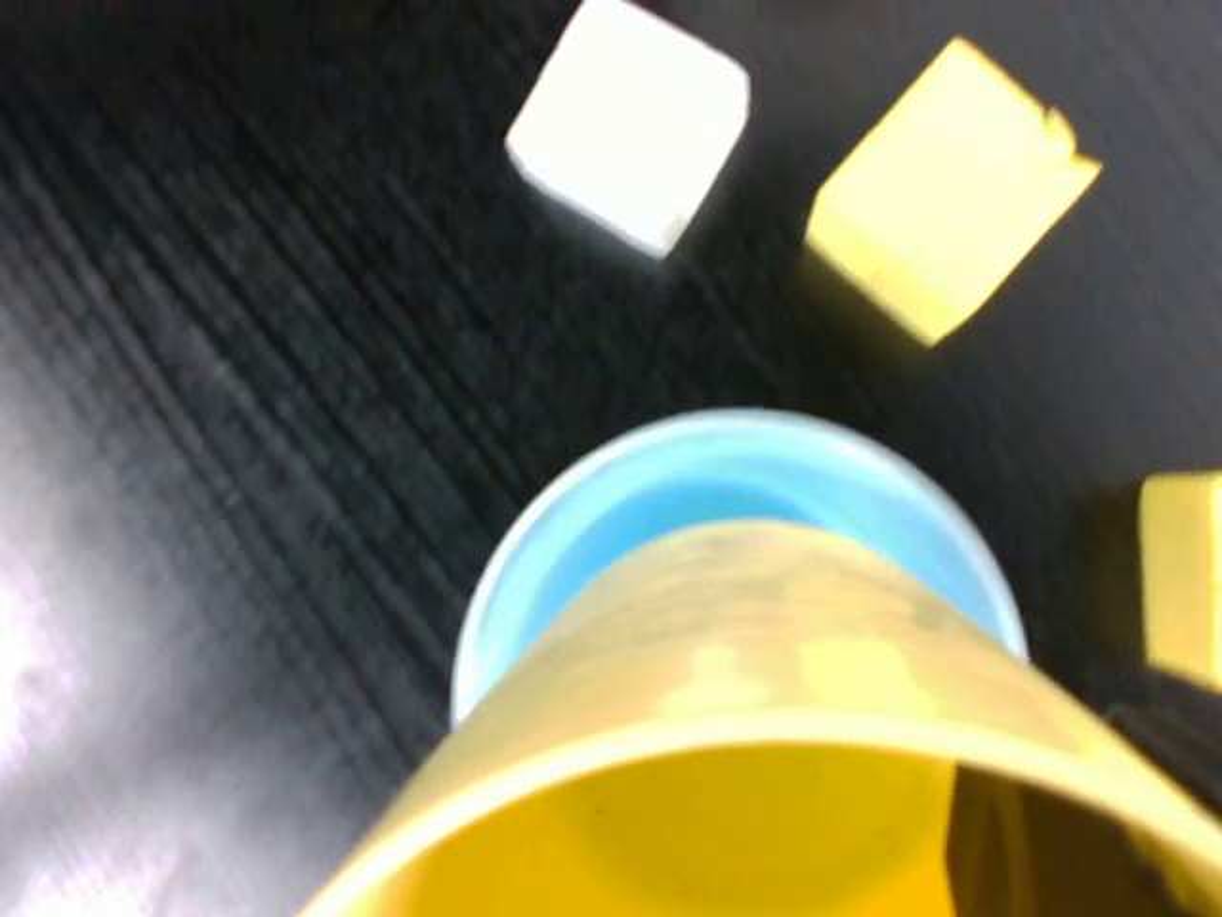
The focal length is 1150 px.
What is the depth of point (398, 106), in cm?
24.6
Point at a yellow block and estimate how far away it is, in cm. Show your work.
Pixel: (1180, 572)
Edges: (1180, 474), (1180, 673)
Apparent size = 673 − 474 = 199 px
Actual size ≈ 3.8 cm
Distance = focal length × actual size ÷ apparent size = 1150 × 3.8 ÷ 199 = 22.0 cm
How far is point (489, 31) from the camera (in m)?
0.24
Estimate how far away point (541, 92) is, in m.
0.23
